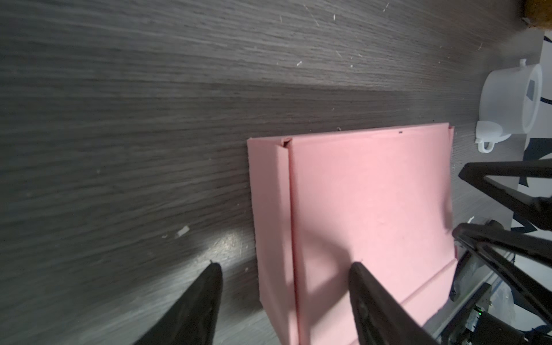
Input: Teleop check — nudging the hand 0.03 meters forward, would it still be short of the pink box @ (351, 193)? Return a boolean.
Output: false
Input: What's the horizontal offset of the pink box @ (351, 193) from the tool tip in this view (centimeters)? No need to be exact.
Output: 3 centimeters to the right
